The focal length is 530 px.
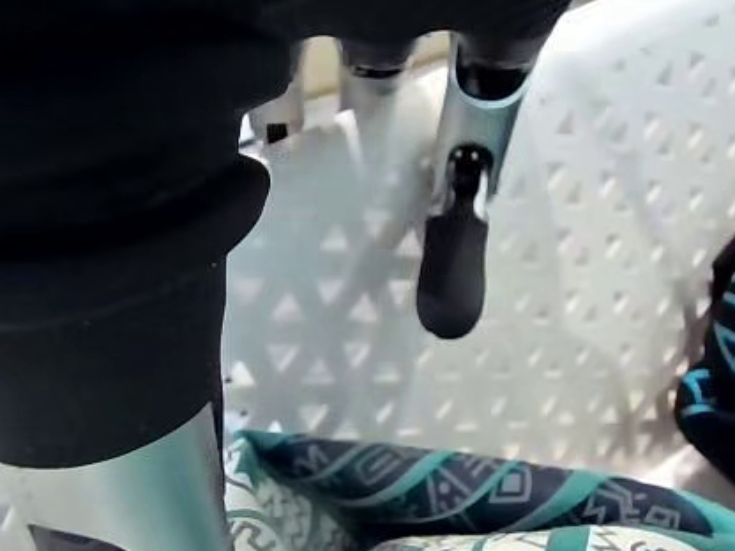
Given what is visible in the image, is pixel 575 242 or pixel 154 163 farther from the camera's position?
pixel 575 242

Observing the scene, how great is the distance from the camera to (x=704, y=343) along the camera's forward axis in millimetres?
213

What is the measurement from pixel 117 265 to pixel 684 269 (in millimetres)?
202

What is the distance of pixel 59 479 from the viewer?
0.066 m

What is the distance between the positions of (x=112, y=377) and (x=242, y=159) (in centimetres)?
2.9

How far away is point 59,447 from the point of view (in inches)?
2.50

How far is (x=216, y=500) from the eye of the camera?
3.16 inches

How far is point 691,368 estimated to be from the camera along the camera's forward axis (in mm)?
216

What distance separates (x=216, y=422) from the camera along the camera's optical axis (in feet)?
0.248

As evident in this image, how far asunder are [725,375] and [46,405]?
0.220 m

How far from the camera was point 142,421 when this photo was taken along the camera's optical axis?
6.5cm

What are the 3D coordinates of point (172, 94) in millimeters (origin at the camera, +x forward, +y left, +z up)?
(48, 18, 17)

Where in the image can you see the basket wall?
[640,179]

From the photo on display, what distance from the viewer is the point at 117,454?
6.6 centimetres

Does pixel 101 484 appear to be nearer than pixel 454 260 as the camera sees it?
Yes

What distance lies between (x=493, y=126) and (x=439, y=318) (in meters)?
0.045

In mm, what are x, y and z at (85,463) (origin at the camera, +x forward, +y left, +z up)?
(65, 35, -23)

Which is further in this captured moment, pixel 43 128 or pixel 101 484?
pixel 101 484
